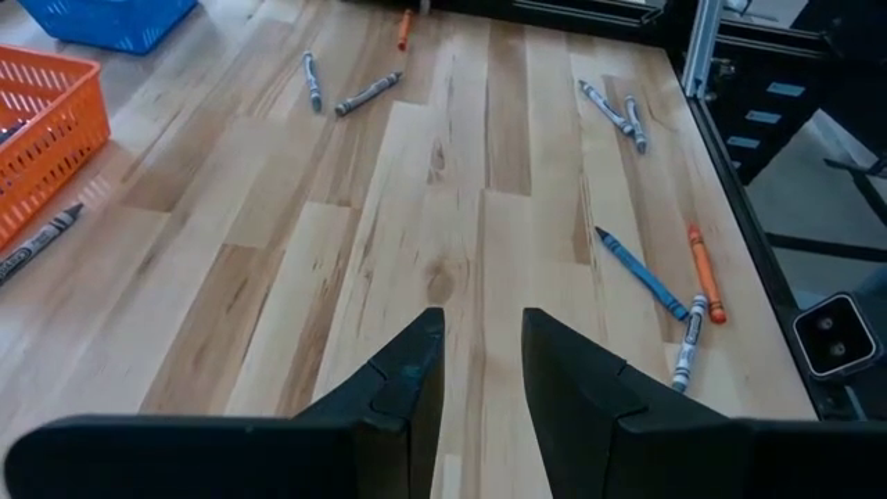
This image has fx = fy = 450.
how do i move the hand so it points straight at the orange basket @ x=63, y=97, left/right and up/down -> Roughly 26.7 cm left and 5.2 cm up.
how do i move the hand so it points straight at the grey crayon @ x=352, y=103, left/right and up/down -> Roughly 9.7 cm left and 4.5 cm up.
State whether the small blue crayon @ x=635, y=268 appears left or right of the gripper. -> right
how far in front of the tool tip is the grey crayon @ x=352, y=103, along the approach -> About 33.7 cm along the axis.
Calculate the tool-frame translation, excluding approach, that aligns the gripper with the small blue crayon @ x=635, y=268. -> Move the gripper 13.0 cm right and 6.9 cm down.
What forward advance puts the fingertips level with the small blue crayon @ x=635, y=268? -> About 21.5 cm, forward only.
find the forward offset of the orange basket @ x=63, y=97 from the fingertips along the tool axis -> 21.6 cm in the pointing direction.
